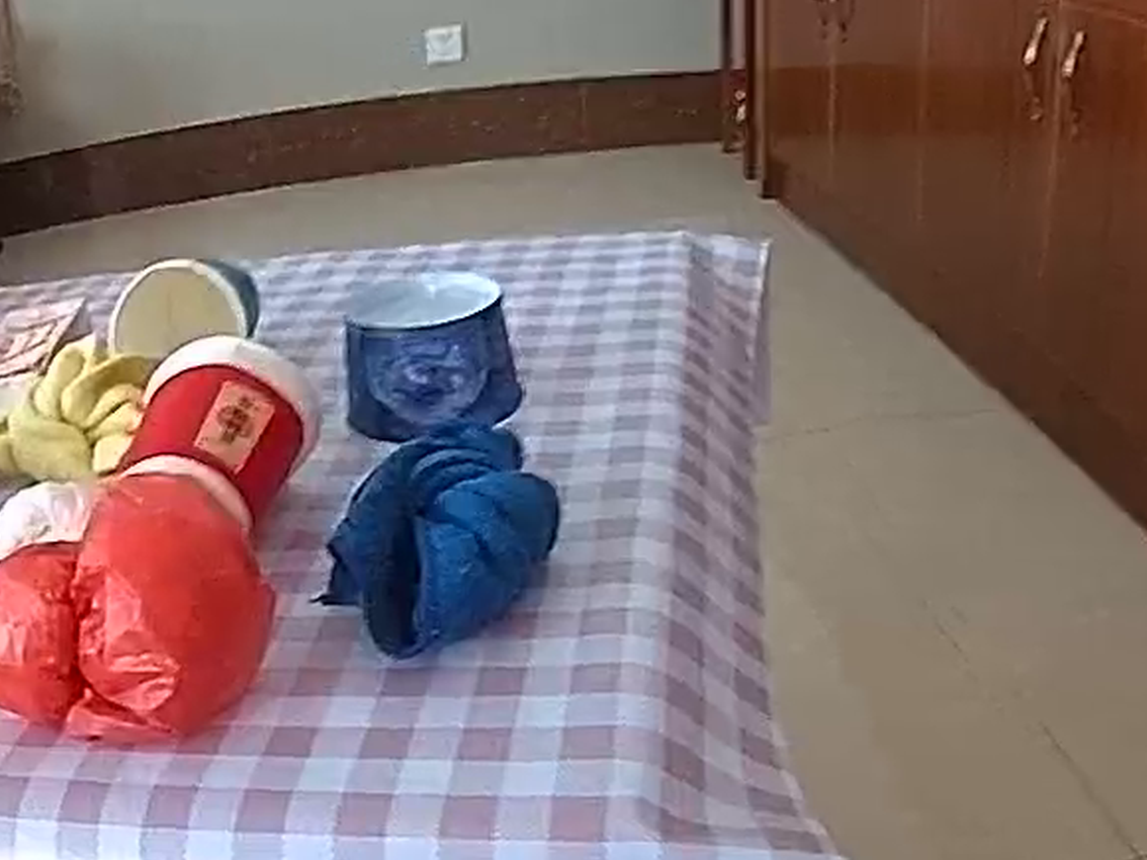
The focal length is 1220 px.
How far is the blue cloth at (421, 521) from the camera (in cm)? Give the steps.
Actual span: about 6.4 cm
Endpoints: (368, 474), (514, 604)
Span in pixels = sqrt((514 - 368)^2 + (604 - 474)^2) = 195 px
Distance = focal length * actual span / span in pixels = 1220 * 6.4 / 195 = 40.0 cm
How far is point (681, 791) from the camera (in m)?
0.33
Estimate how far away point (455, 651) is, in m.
0.38
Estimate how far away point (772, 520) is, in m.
1.35
